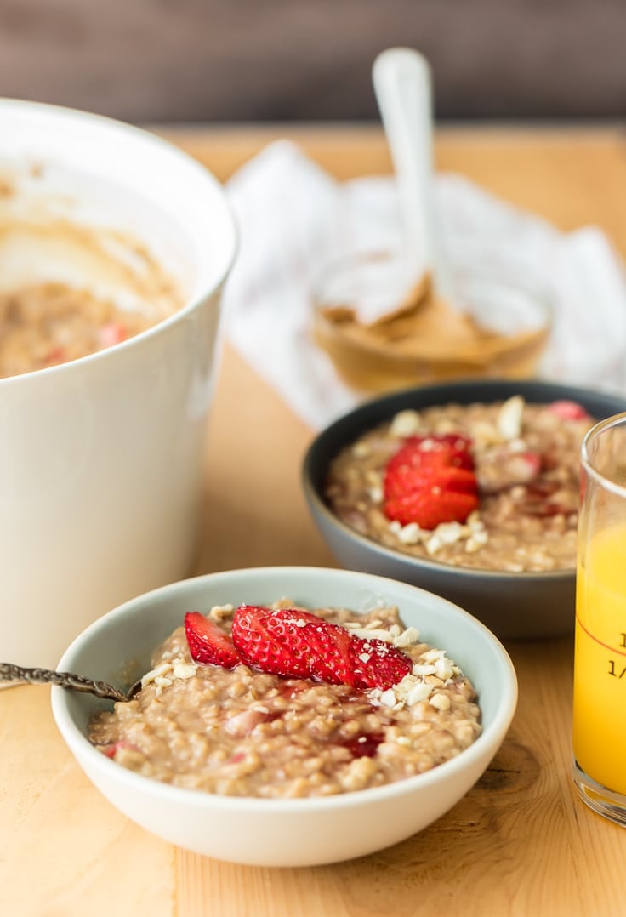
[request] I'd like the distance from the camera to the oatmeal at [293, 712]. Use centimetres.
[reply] 60.7 centimetres
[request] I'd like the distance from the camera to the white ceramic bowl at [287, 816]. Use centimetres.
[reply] 56.0 centimetres
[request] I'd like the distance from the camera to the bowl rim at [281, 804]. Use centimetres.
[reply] 56.0 centimetres
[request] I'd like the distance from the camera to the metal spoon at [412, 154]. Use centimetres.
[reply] 91.0 centimetres
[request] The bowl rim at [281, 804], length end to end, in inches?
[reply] 5.8 inches
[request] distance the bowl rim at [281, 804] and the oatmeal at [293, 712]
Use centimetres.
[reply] 5.1 centimetres
